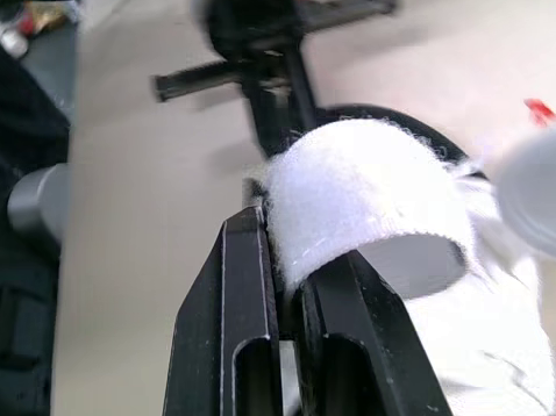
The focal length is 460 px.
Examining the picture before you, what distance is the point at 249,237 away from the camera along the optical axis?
0.076m

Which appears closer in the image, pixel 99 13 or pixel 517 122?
pixel 517 122

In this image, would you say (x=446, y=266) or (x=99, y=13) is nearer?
(x=446, y=266)

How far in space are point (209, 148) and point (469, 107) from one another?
135mm

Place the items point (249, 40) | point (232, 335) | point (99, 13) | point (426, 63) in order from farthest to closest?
point (99, 13), point (426, 63), point (249, 40), point (232, 335)

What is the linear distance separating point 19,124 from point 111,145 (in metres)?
0.778

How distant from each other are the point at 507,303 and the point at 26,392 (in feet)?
1.015

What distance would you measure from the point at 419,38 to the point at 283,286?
0.718 ft

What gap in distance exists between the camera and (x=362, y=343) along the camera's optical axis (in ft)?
0.205

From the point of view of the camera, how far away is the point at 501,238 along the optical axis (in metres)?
0.178

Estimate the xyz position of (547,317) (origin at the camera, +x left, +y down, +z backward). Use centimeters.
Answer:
(-10.3, 4.2, -18.2)

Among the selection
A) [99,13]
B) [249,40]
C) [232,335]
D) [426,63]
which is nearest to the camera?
[232,335]

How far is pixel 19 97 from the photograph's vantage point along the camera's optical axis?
34.37 inches

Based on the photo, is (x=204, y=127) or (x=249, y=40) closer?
(x=249, y=40)

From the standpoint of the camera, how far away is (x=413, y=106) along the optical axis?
232mm

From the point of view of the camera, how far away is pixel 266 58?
7.66 inches

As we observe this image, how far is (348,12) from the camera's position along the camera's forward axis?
0.656ft

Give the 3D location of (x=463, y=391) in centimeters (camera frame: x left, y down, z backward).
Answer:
(-5.9, 5.8, -15.1)

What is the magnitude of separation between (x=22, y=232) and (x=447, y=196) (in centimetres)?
37.2

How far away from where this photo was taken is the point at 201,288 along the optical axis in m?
0.069

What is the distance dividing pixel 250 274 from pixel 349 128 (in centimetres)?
3.2

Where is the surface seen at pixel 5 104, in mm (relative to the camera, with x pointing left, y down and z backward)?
(549, -209, -856)

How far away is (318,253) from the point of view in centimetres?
6.8
